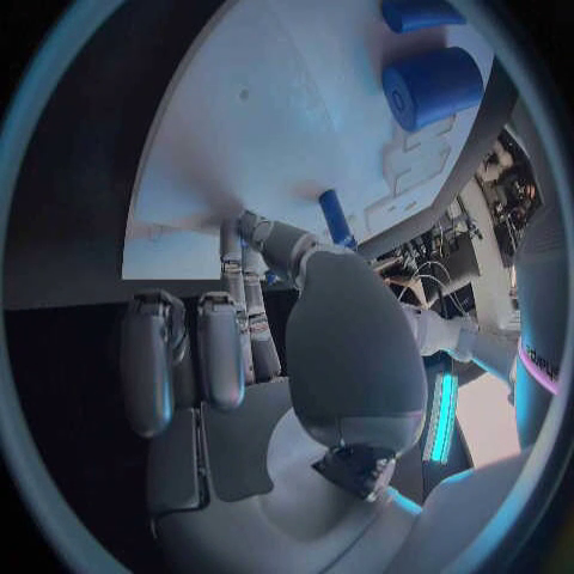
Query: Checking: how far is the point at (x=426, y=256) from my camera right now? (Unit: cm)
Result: approx. 66.5 cm
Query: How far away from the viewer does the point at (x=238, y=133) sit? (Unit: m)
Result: approx. 0.068 m
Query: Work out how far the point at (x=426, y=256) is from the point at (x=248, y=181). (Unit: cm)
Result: approx. 98.7 cm
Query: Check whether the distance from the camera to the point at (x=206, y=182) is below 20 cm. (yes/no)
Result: yes
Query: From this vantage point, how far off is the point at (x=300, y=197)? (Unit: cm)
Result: approx. 13.7 cm
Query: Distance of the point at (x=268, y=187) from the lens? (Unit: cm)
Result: approx. 11.3 cm
